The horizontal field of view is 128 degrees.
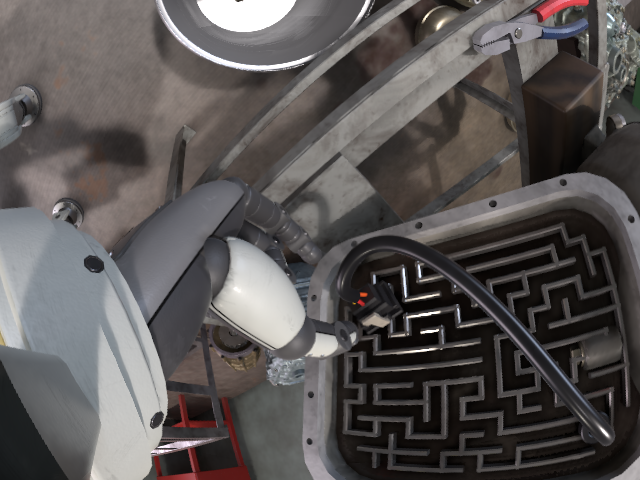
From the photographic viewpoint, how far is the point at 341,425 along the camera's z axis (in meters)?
0.19

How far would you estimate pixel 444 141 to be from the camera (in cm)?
83.9

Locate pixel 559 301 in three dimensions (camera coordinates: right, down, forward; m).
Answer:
(0.153, 0.039, 0.135)

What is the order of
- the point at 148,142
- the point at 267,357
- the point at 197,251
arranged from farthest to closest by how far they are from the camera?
the point at 267,357, the point at 148,142, the point at 197,251

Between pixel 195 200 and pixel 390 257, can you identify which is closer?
pixel 195 200

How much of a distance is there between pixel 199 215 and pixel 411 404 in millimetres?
175

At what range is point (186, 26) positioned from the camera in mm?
267

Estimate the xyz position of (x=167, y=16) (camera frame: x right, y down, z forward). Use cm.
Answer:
(-17.6, -25.8, 22.4)

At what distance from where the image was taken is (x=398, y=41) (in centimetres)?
55.6

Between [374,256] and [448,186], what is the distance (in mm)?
924

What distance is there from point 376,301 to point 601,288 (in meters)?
0.15

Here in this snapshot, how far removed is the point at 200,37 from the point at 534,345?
44.9 cm

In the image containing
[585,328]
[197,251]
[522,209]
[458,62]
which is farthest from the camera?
[458,62]

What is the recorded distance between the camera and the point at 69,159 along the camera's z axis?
470mm

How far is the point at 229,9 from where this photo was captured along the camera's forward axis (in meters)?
0.40

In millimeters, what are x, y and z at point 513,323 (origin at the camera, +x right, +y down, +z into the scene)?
(85, 37, 102)

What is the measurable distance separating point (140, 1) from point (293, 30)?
312mm

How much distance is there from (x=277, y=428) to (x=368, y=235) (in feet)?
6.48

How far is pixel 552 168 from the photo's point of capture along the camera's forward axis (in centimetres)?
25.6

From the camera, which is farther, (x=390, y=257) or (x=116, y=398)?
(x=390, y=257)

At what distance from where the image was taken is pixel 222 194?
9.4cm

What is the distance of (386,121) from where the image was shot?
0.21m
